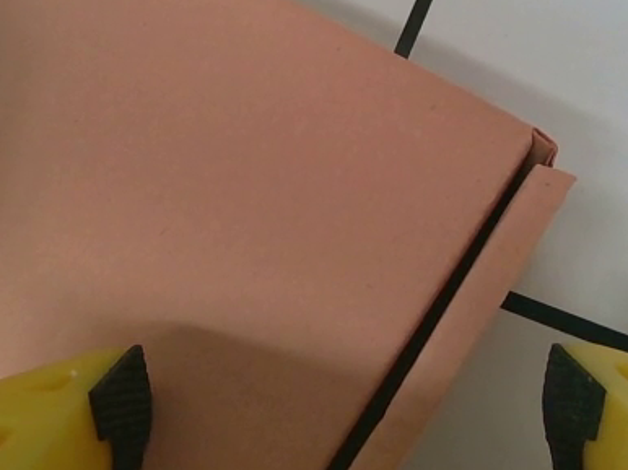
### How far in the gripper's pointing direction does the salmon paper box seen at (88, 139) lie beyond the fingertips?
Approx. 31 millimetres

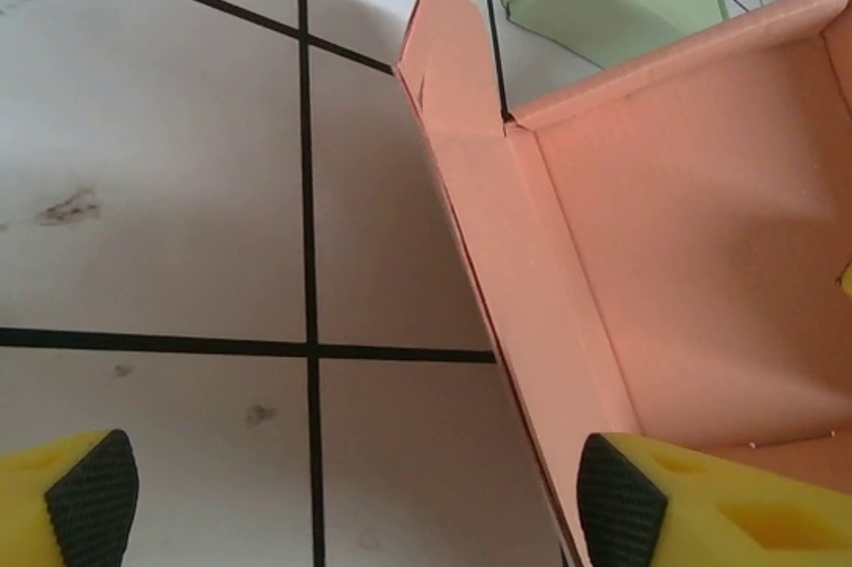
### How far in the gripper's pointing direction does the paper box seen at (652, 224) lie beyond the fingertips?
Approx. 129 millimetres

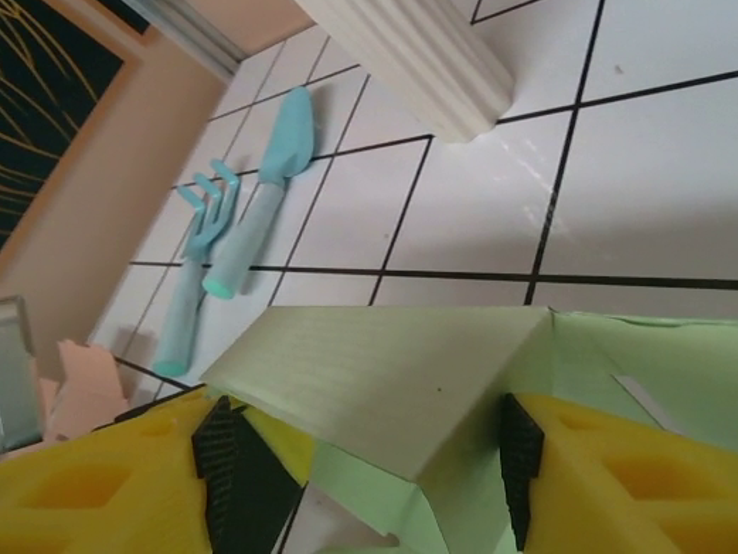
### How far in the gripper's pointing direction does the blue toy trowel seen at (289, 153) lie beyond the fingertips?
Approx. 381 millimetres

